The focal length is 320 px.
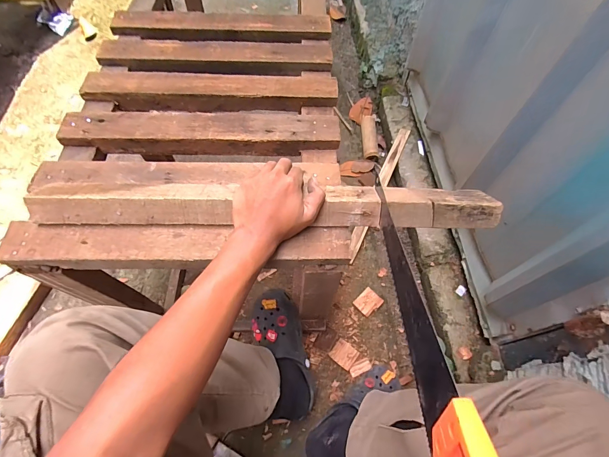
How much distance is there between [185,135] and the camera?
53.1 centimetres

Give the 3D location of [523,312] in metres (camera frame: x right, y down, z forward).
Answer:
(0.412, 0.157, 0.611)

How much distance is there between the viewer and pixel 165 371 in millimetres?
257

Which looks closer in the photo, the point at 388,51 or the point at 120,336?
the point at 120,336

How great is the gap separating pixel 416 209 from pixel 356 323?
467mm

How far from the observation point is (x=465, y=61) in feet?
2.415

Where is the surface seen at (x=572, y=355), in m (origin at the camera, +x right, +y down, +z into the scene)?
(0.430, 0.204, 0.521)

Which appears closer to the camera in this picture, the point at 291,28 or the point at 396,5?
the point at 291,28

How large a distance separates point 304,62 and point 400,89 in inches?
24.01

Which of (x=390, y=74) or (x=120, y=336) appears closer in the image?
(x=120, y=336)

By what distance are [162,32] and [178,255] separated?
0.531 m

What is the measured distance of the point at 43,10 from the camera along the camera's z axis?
4.536ft

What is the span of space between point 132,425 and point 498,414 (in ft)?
1.411

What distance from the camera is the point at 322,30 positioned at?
693 mm

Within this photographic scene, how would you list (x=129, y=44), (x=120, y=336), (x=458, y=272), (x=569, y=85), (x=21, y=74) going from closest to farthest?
1. (x=120, y=336)
2. (x=569, y=85)
3. (x=129, y=44)
4. (x=458, y=272)
5. (x=21, y=74)

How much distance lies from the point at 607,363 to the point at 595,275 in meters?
0.124

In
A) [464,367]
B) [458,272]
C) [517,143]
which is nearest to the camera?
[517,143]

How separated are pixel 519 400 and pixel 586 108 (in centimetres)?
41.2

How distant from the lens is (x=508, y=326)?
2.158 ft

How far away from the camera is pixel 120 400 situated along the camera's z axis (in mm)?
237

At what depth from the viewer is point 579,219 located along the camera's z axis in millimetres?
483

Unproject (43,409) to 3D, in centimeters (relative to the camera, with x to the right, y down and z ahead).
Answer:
(-22.3, 15.4, 27.7)

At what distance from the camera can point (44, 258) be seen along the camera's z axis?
42.3cm
